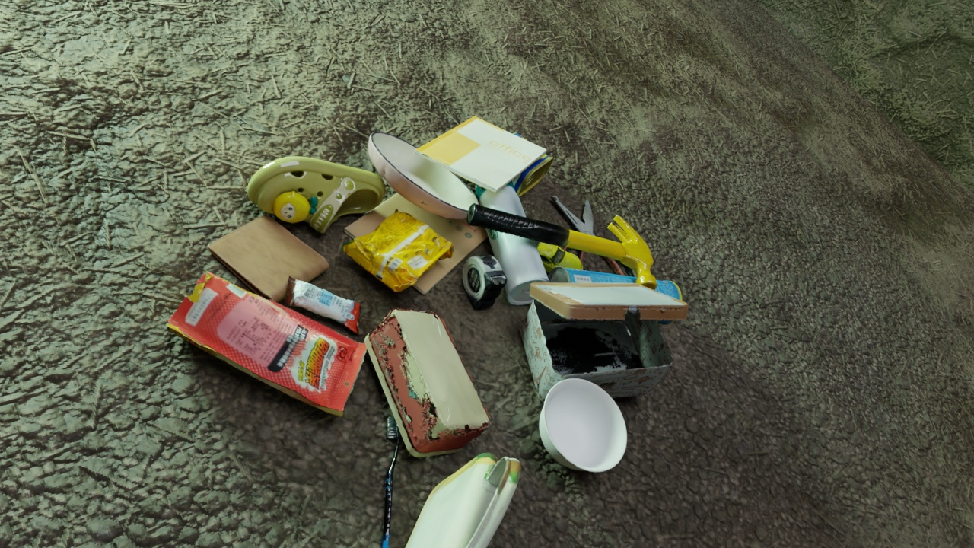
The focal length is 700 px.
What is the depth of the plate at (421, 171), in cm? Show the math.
Opposite edges: (368, 144), (467, 211)
Physical span ≈ 17.8 cm
Span in the image = √((467 - 368)² + (211 - 144)²) = 120 px
Depth = focal length · physical span / span in the image = 700 · 17.8 / 120 = 103.8 cm
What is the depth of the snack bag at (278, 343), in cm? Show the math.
Opposite edges: (182, 300), (354, 382)
Physical span ≈ 21.4 cm
Span in the image = √((354 - 182)² + (382 - 300)²) = 191 px
Depth = focal length · physical span / span in the image = 700 · 21.4 / 191 = 78.4 cm
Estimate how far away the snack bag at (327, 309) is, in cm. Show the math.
Opposite edges: (287, 288), (358, 318)
Physical span ≈ 9.5 cm
Span in the image = √((358 - 287)² + (318 - 288)²) = 77 px
Depth = focal length · physical span / span in the image = 700 · 9.5 / 77 = 86.4 cm
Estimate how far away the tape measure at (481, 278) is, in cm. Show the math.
Opposite edges: (483, 256), (483, 309)
Physical span ≈ 7.5 cm
Span in the image = 309 - 256 = 53 px
Depth = focal length · physical span / span in the image = 700 · 7.5 / 53 = 99.1 cm
